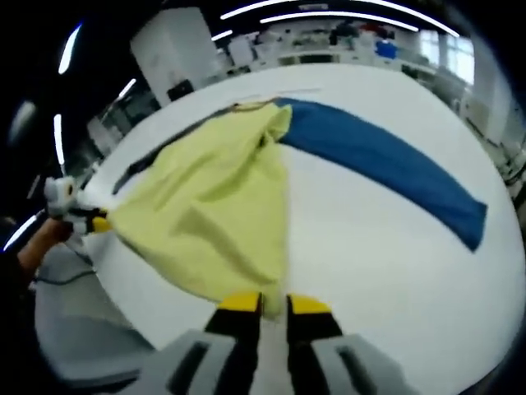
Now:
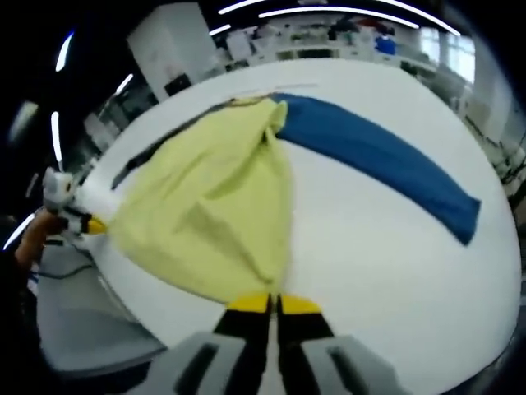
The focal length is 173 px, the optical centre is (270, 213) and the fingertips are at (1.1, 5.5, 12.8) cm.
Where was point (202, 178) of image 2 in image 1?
[198, 181]
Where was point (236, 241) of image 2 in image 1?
[232, 243]
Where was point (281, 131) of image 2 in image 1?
[285, 135]
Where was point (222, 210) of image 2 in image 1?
[217, 212]
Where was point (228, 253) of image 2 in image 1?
[225, 254]
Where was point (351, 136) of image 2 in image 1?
[357, 140]
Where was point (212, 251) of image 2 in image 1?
[209, 253]
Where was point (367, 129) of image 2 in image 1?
[374, 134]
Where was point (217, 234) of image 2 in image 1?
[213, 237]
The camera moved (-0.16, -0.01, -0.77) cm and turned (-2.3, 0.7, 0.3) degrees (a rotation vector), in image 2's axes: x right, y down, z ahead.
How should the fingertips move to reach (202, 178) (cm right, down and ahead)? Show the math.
Match in image 1: (198, 181)
Lens distortion: small
Without the rotation = (198, 181) rotated by (2.3, -0.7, -0.3) degrees = (195, 174)
Parallax in x = 195 - 202 = -7 px, too small to triangulate
Depth ≈ 22.6 cm
Right of the camera ≈ -9.5 cm
Down from the camera ≈ -5.0 cm
Offset = (right, down, depth) - fingertips = (-9.5, -5.0, 22.6) - (1.1, 5.5, 12.8) = (-10.6, -10.5, 9.8) cm
Between the fingers? no
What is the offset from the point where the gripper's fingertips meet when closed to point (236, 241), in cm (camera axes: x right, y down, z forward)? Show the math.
Match in image 1: (232, 243)
Lens distortion: small
Without the rotation = (232, 243) rotated by (2.3, -0.7, -0.3) degrees = (230, 236)
Parallax in x = 230 - 236 = -6 px, too small to triangulate
Depth ≈ 14.3 cm
Right of the camera = (x - centre x) · depth / focal length = (236 - 270) · 14.3 / 173 = -2.8 cm
Down from the camera = (y - centre y) · depth / focal length = (241 - 213) · 14.3 / 173 = 2.3 cm
Offset = (right, down, depth) - fingertips = (-2.8, 2.3, 14.3) - (1.1, 5.5, 12.8) = (-3.9, -3.2, 1.5) cm
Between the fingers? no
